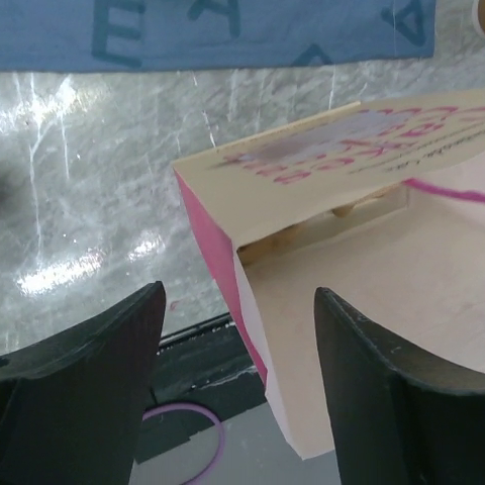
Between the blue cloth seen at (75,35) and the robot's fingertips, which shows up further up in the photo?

In the photo, the blue cloth seen at (75,35) appears further up.

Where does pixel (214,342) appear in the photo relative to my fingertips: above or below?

Pixel (214,342) appears below the fingertips in the photo.

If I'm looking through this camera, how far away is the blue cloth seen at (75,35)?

Roughly 33.7cm from the viewpoint.

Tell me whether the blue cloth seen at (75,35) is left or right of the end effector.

From what I can see, left.

